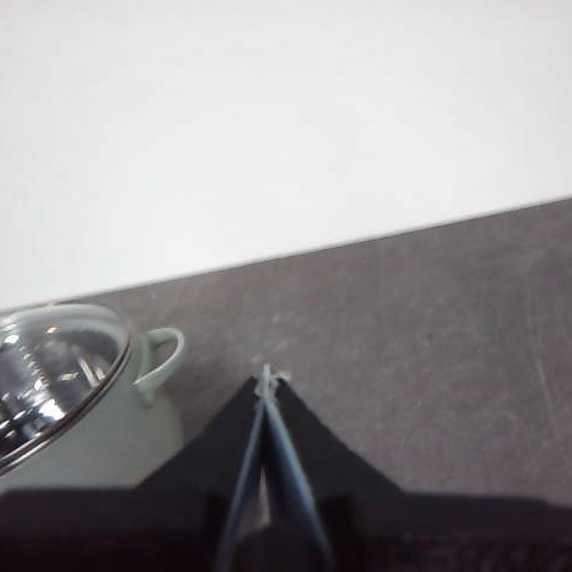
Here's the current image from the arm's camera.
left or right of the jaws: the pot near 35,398 For the pot near 35,398, it's left.
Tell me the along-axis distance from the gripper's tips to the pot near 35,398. 30.1 cm from the fingertips.
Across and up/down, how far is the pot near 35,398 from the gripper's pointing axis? It's 21.1 cm to the left and 20.0 cm down.
